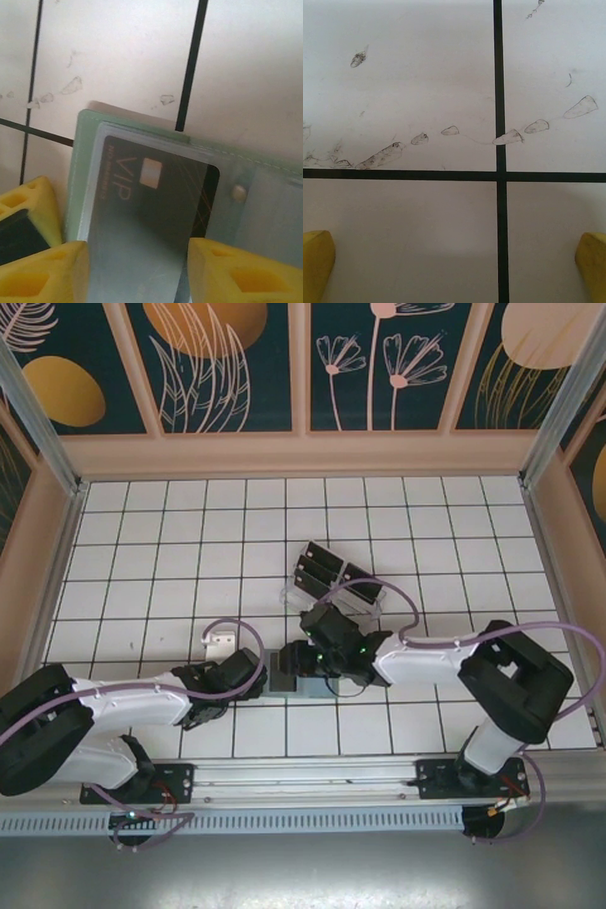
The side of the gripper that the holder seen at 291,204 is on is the right.
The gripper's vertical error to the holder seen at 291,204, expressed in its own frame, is 13 mm up.
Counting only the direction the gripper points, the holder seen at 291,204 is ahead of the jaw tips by 10 mm.
